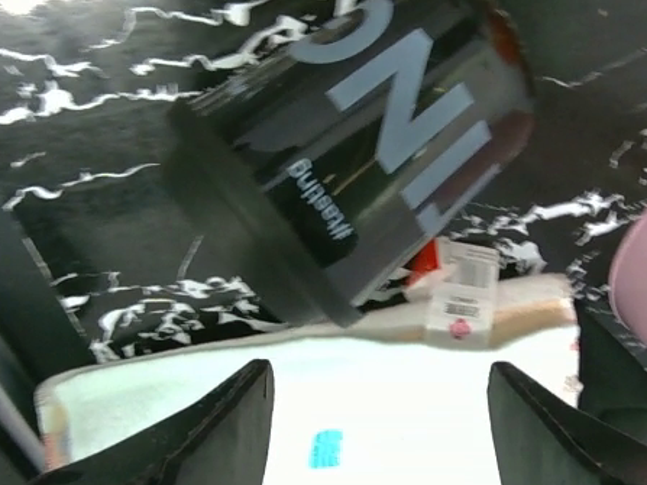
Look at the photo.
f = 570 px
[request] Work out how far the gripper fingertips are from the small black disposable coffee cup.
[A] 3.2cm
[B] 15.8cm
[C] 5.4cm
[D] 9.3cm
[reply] [C]
